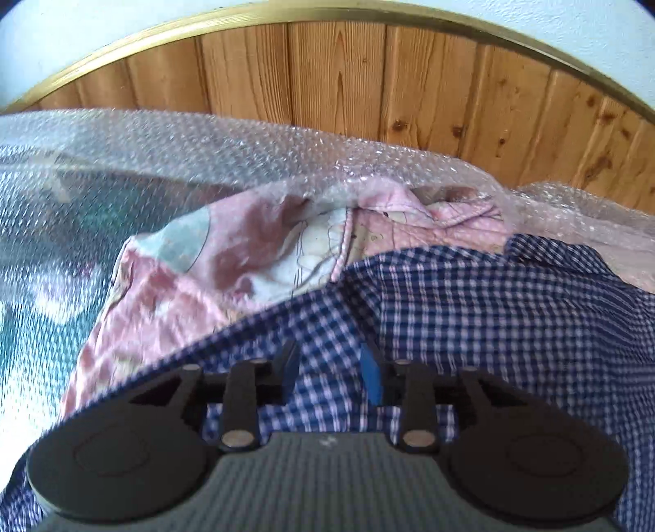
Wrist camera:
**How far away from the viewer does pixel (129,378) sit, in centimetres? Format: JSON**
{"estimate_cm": 19.0}

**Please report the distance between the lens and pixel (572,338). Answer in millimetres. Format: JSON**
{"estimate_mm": 194}

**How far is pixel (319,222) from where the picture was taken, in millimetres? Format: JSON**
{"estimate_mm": 288}

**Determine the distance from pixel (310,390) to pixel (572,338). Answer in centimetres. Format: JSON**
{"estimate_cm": 21.7}

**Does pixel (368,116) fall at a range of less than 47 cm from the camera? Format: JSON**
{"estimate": true}

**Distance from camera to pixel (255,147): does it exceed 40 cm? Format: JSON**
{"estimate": false}

